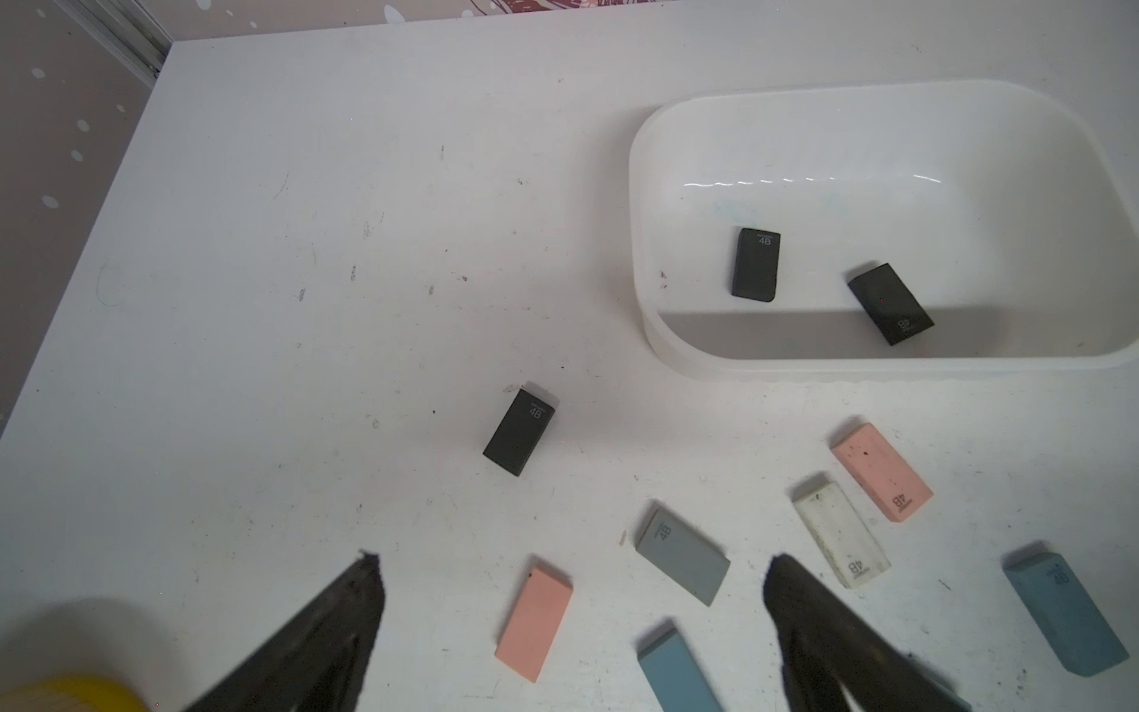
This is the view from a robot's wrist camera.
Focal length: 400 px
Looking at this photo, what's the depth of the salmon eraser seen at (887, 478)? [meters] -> 0.218 m
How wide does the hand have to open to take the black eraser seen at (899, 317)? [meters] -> 0.028 m
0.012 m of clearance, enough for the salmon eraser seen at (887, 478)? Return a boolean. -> false
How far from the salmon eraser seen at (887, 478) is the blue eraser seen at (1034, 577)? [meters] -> 0.073 m
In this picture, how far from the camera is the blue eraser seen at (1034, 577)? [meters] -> 0.199 m
